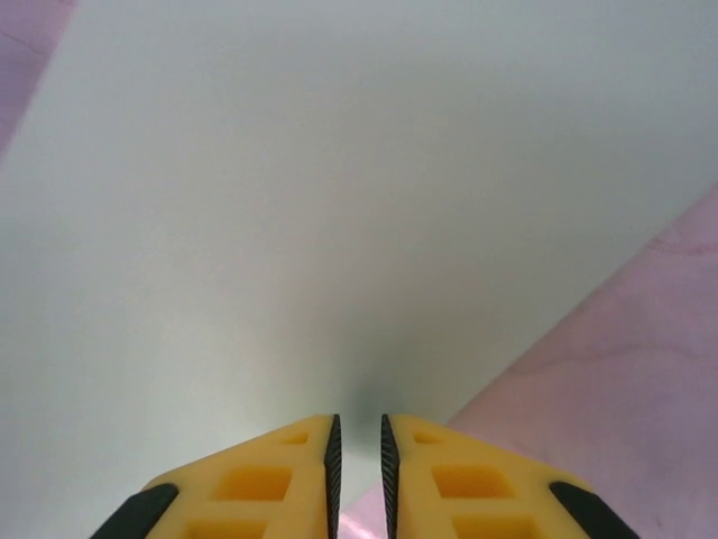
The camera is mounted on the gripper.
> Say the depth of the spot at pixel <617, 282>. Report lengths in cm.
about 8.2 centimeters
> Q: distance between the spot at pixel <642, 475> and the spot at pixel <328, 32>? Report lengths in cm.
about 11.1 centimeters
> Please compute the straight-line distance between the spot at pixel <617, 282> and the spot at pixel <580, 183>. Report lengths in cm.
about 2.0 centimeters
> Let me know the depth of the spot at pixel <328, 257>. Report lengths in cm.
about 10.4 centimeters
